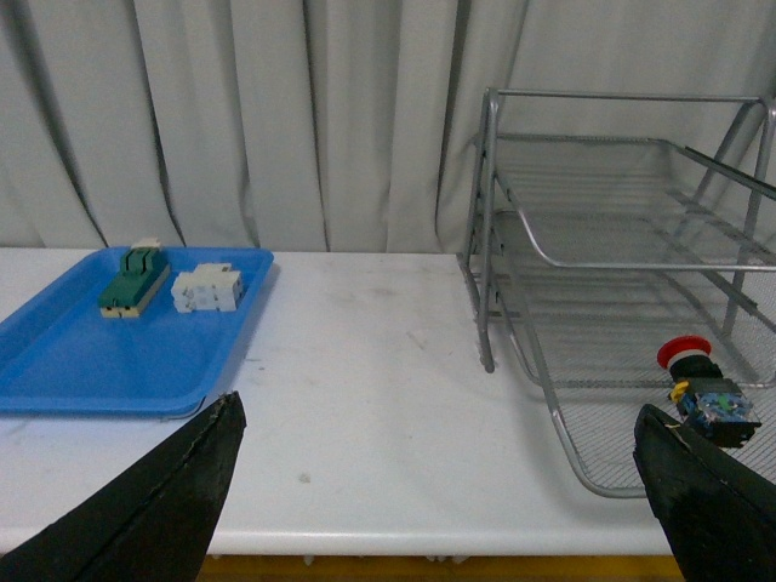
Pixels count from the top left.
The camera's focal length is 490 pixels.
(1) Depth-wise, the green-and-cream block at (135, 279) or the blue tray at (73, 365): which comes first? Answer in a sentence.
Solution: When the green-and-cream block at (135, 279) and the blue tray at (73, 365) are compared by distance to the camera, the closer is the blue tray.
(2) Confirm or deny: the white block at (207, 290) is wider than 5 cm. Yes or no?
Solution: yes
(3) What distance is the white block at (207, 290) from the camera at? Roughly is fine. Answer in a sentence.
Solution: By my estimate, the white block at (207, 290) is 58 cm from the camera.
